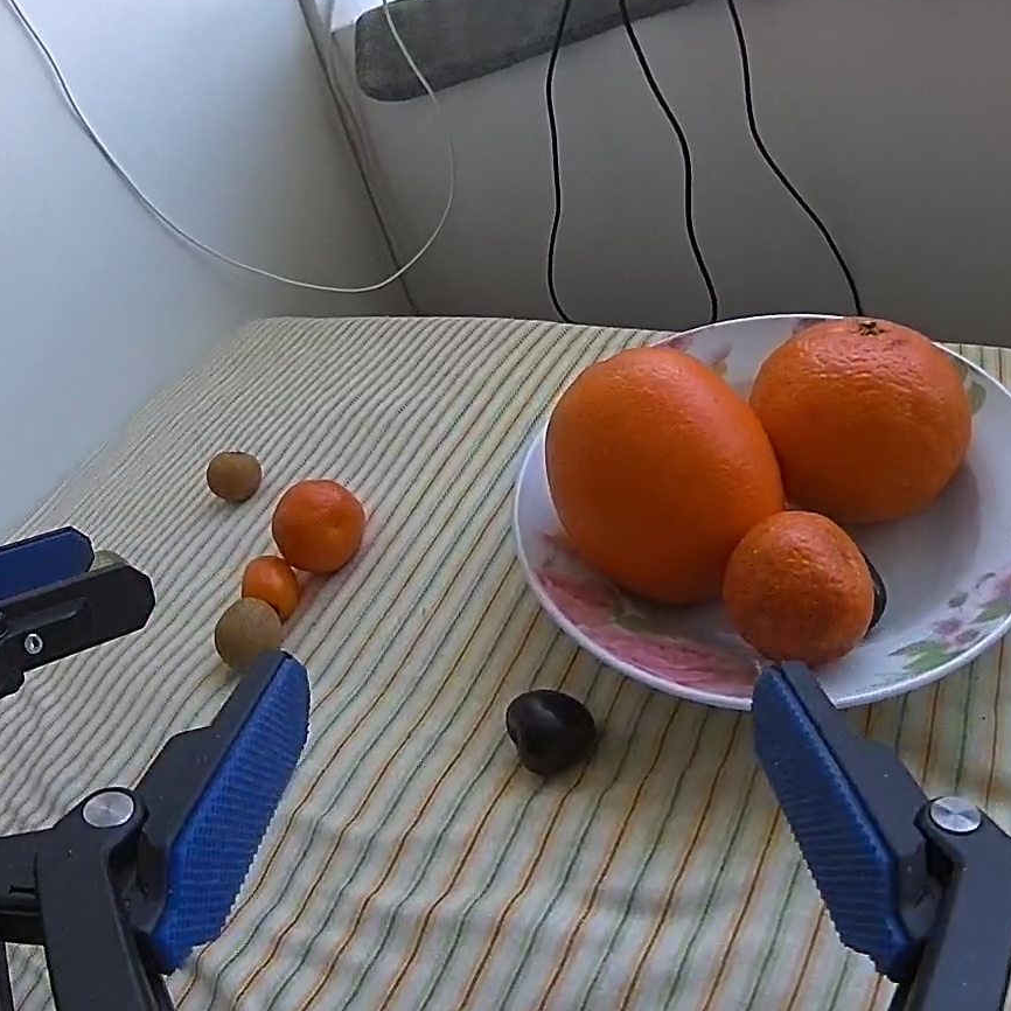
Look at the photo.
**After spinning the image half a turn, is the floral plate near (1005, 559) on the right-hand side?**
No

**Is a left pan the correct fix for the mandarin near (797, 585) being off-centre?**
No

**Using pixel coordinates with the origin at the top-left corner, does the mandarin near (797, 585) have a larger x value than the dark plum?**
Yes

